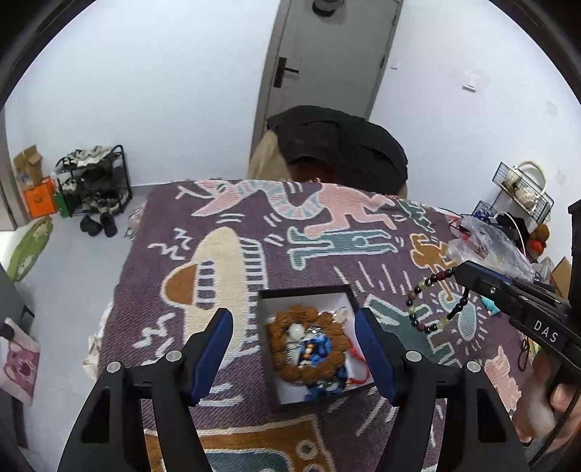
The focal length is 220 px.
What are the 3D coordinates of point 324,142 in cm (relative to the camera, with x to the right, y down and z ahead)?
(9.1, -31.1, 57.6)

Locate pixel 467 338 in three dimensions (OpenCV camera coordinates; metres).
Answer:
(0.302, 0.149, 0.277)

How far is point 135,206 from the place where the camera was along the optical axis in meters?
1.415

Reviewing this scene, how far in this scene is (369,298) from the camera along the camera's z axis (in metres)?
0.307

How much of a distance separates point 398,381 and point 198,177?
1.820 metres

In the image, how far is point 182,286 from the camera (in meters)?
0.260

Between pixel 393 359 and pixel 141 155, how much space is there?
185.3 centimetres

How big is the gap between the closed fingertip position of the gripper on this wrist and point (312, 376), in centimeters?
9.9

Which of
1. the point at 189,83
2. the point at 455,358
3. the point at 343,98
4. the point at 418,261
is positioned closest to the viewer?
the point at 455,358

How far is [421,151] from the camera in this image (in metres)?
1.061

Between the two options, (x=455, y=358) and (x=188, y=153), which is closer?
(x=455, y=358)

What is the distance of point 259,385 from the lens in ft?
0.647

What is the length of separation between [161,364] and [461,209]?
1208 mm

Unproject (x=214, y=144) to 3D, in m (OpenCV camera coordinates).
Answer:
(-0.568, -0.787, 1.424)

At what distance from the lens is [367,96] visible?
1.353 metres

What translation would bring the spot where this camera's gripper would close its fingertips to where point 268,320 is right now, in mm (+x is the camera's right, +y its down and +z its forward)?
(-25, 36, 97)

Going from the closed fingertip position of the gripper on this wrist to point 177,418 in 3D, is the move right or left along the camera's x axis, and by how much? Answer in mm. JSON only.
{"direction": "left", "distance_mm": 34}

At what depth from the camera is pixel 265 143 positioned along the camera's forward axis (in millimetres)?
598

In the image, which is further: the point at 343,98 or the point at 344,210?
the point at 343,98

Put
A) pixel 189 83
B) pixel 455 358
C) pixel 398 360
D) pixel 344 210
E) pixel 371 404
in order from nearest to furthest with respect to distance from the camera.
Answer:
pixel 398 360 < pixel 371 404 < pixel 455 358 < pixel 344 210 < pixel 189 83

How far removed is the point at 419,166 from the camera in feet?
3.595

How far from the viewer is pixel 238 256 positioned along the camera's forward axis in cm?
31.7

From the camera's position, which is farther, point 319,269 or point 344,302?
point 319,269

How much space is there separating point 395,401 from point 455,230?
0.649 meters

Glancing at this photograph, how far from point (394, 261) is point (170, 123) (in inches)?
63.26

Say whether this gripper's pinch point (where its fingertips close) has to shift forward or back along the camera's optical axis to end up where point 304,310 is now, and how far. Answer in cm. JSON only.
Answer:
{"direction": "forward", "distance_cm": 10.9}

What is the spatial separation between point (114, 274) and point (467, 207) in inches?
75.49
